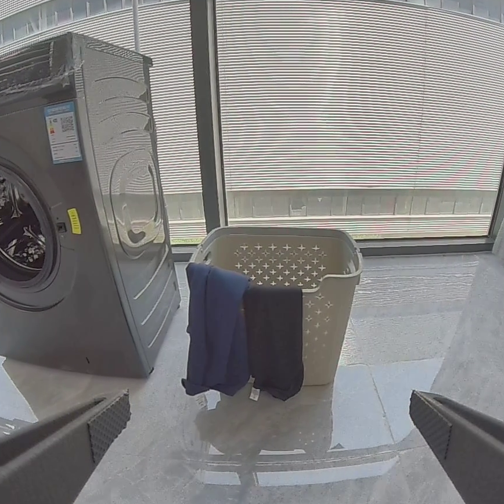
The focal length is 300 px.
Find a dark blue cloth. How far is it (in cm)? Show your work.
Location: (216, 322)
Edge pixels: (187, 329), (245, 329)
Size in the image = 245 − 187 = 58 px
Real size ≈ 12.1 cm
Depth = focal length × real size ÷ size in the image = 300 × 12.1 ÷ 58 = 62.6 cm
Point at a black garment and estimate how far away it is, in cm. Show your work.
Location: (274, 309)
Edge pixels: (246, 342), (302, 341)
Size in the image = √((302 − 246)² + (342 − 341)²) = 56 px
Real size ≈ 11.9 cm
Depth = focal length × real size ÷ size in the image = 300 × 11.9 ÷ 56 = 63.8 cm
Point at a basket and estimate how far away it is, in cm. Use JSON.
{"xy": [317, 260], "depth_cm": 83.9}
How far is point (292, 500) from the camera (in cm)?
48.0
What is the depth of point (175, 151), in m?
1.23
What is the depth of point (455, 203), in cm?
138.5
